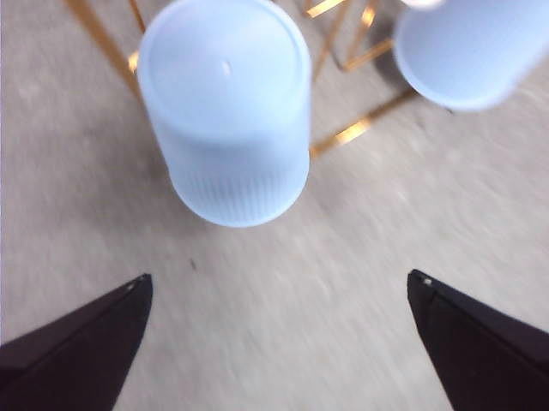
tool tip to the blue ribbed cup at (224, 68) along axis = 1.0 inches
the blue ribbed cup at (224, 68) lateral displacement from the fingertips = Left by 0.8 inches
Cam-frame gripper up/down to face the blue ribbed cup at (224, 68) = Up
